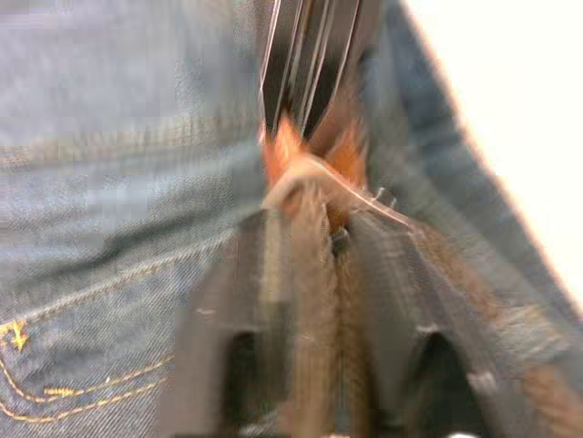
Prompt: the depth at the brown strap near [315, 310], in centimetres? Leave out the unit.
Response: 6.8

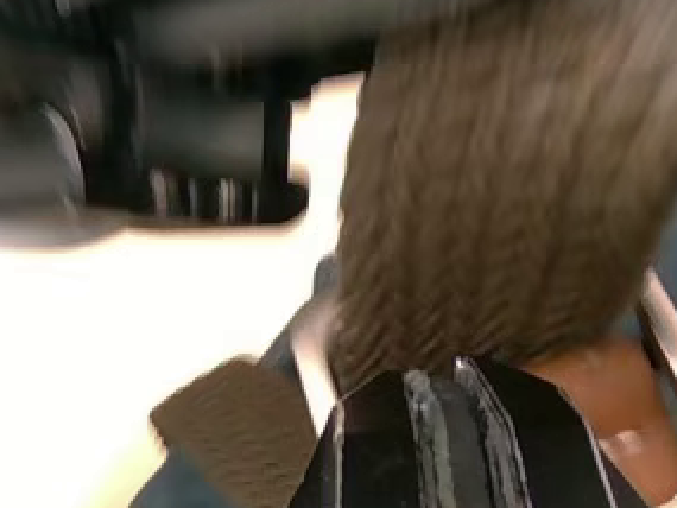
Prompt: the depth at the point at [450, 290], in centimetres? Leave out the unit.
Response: 9.5

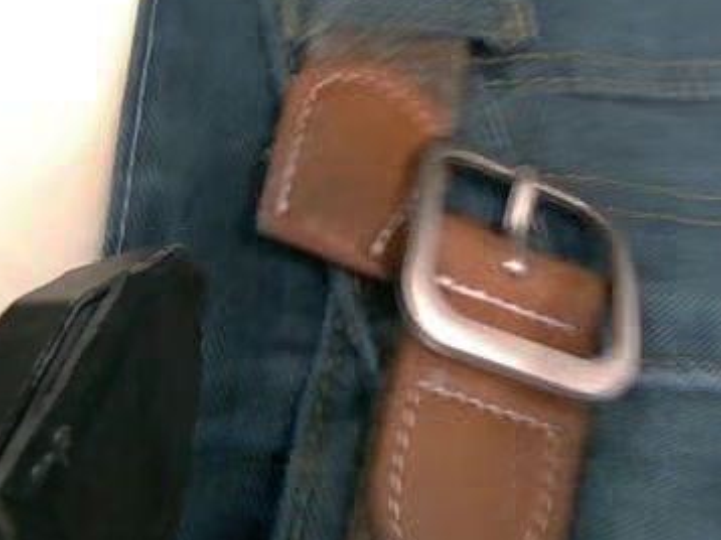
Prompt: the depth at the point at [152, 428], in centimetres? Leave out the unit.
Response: 8.2

